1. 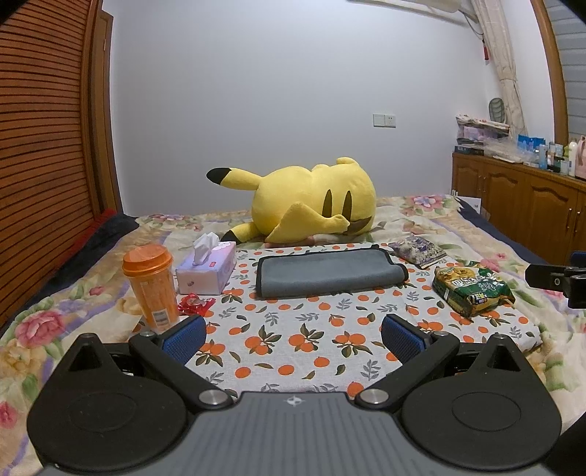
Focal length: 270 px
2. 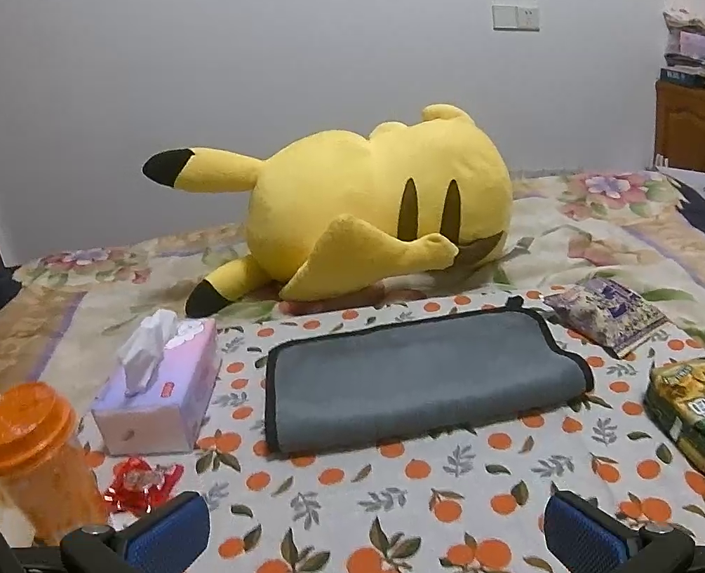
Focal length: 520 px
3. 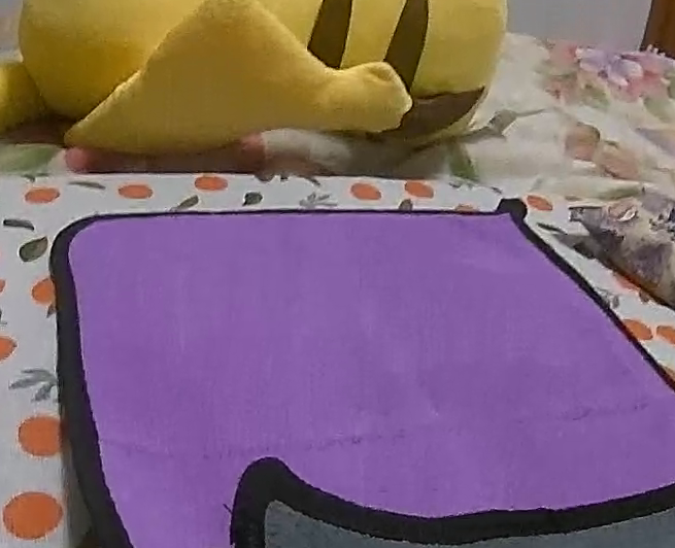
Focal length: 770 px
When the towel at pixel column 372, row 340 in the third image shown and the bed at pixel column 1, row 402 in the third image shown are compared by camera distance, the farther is the towel.
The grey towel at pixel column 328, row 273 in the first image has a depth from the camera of 54.9 centimeters.
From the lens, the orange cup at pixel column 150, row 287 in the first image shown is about 35.9 centimeters away.
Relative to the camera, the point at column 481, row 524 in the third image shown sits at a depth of 21.5 centimeters.
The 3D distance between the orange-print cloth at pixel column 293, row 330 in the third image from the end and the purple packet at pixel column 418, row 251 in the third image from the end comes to 37.6 centimeters.
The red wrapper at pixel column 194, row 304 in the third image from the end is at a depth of 46.2 centimeters.
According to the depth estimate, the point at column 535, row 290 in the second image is 66.8 centimeters from the camera.
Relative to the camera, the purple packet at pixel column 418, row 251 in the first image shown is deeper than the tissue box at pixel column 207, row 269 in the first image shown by 10.7 centimeters.
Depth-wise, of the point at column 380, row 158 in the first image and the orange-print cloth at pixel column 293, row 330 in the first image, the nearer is the orange-print cloth at pixel column 293, row 330 in the first image.
